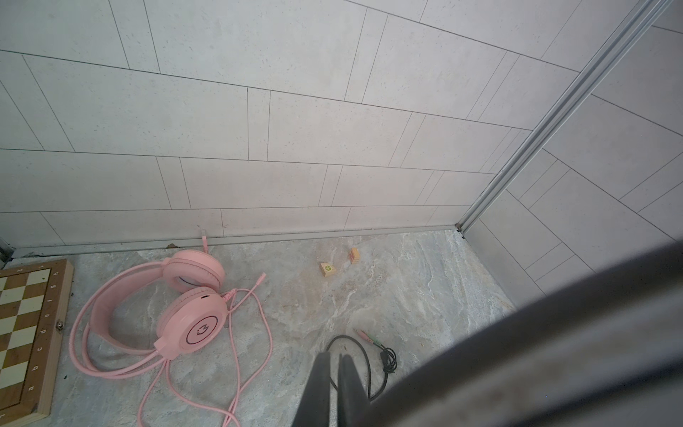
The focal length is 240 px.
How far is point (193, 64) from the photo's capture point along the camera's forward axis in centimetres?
35.5

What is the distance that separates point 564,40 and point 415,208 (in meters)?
0.449

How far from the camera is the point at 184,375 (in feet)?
1.293

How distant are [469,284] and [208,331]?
658 mm

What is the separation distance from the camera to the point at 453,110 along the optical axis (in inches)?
20.98

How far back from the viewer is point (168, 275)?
0.422 metres

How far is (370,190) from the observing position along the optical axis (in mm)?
644

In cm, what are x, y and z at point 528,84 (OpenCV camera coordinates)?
(44.6, -29.8, 53.5)

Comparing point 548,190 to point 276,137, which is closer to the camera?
point 276,137

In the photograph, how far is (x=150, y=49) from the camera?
1.088 feet

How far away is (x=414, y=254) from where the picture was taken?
0.700 meters

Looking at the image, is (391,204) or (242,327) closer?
(242,327)

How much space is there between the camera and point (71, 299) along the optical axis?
0.426 meters

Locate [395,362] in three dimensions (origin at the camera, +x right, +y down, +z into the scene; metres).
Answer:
(0.133, 0.256, 0.484)

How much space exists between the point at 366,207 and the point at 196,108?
458 mm

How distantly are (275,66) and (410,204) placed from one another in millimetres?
515

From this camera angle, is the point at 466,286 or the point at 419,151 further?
the point at 466,286

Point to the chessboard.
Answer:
(22, 324)
